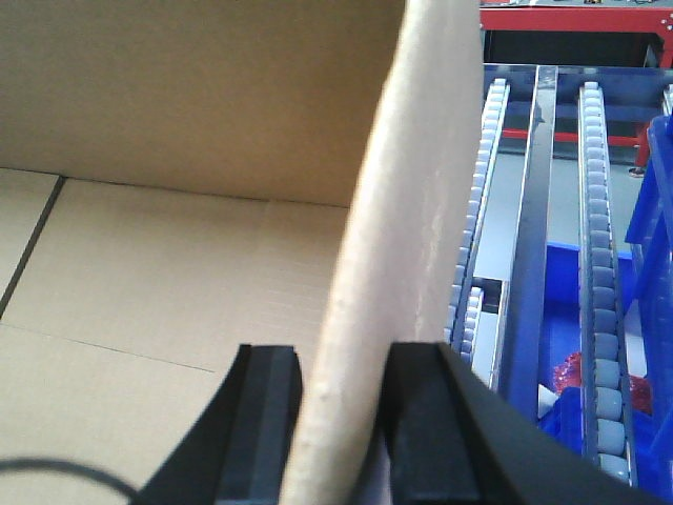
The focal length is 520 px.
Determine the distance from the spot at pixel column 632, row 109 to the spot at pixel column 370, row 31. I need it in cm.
84.8

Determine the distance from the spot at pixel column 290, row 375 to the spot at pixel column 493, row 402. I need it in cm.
3.6

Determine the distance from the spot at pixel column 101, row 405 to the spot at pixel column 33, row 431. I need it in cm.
5.2

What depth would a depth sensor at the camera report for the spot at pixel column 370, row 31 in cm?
19.2

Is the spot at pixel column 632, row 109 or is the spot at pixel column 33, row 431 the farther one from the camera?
spot at pixel column 632, row 109

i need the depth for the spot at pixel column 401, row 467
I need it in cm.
7.6

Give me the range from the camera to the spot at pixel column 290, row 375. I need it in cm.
9.7

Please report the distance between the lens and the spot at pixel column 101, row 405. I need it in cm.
33.5

